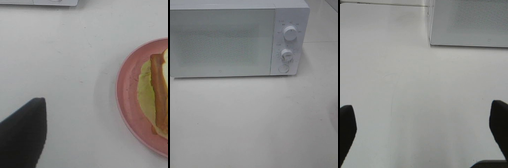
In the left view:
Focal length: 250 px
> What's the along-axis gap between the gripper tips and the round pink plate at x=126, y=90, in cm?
24.9
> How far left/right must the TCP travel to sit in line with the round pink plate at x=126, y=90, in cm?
1.8 right
